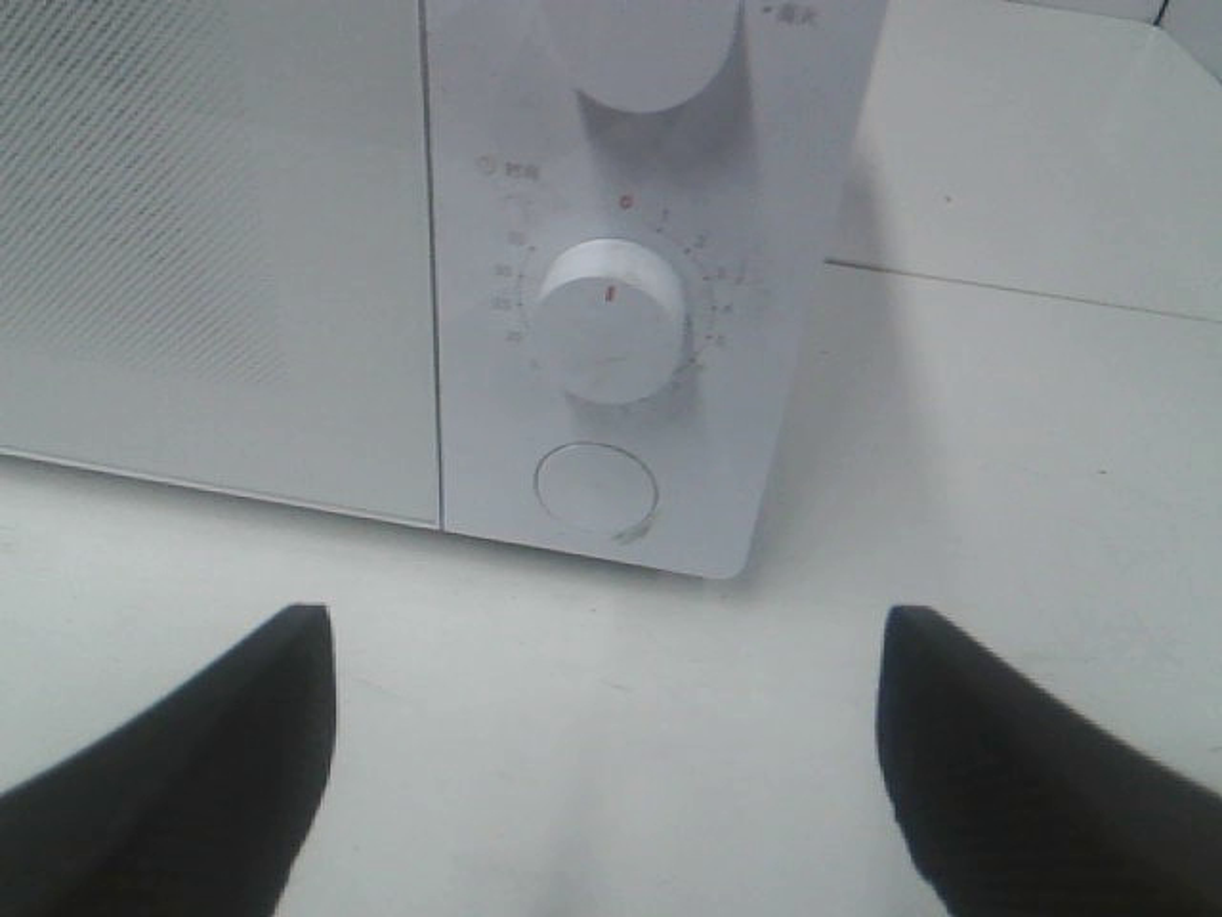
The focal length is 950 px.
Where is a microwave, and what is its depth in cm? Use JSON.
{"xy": [447, 266], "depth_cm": 23.7}
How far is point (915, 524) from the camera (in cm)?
34.6
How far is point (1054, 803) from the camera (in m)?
0.082
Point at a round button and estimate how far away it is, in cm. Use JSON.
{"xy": [596, 488], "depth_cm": 27.3}
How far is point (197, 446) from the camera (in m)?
0.289
